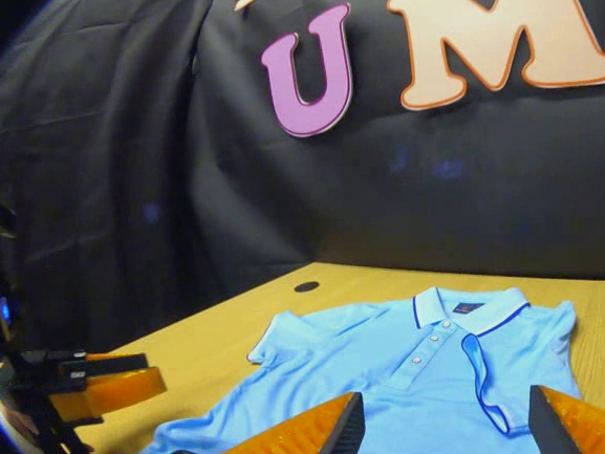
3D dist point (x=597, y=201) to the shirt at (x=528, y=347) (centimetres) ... 27.7
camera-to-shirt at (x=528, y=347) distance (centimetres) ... 26.8
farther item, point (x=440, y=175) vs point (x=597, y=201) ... point (x=440, y=175)
